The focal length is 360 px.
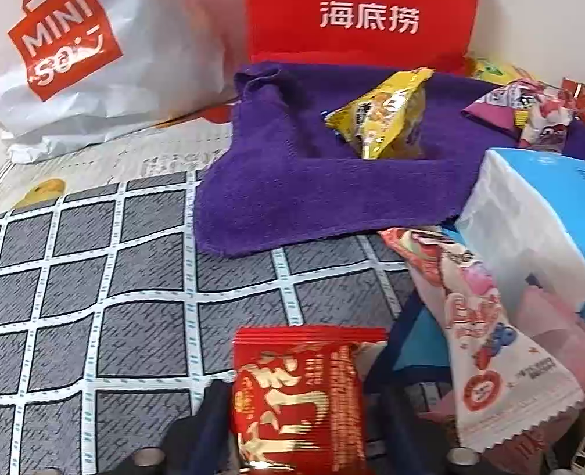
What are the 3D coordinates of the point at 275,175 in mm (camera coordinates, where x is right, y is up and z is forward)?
(-8, 28, 160)

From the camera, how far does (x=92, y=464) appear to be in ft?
0.301

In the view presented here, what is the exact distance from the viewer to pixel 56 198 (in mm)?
193

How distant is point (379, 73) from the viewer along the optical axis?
320 millimetres

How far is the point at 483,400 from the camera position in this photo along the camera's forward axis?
85mm

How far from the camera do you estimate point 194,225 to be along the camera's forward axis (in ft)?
0.559

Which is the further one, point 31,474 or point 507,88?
point 507,88

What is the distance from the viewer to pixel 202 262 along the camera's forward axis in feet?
0.531

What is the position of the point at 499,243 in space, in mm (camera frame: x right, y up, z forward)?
(94, 0, 144)

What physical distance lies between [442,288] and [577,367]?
5.9cm

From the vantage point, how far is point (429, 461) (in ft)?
0.213

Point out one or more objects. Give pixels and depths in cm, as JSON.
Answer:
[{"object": "yellow packet", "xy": [384, 118], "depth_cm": 17.6}, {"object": "white Miniso bag", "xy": [67, 34], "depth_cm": 21.7}, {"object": "purple towel", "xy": [288, 185], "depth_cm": 16.0}, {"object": "red snack packet", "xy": [302, 417], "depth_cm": 9.1}, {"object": "grey checked cloth", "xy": [21, 330], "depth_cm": 13.3}, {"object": "cone-shaped pink packet", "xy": [491, 359], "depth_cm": 9.2}]

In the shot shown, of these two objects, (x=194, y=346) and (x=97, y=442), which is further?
(x=194, y=346)

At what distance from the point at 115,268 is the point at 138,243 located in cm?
1.8

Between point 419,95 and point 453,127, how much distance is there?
0.453 ft

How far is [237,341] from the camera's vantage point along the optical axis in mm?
110

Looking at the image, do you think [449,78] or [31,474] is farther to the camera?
[449,78]

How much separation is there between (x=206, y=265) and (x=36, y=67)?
25.4cm
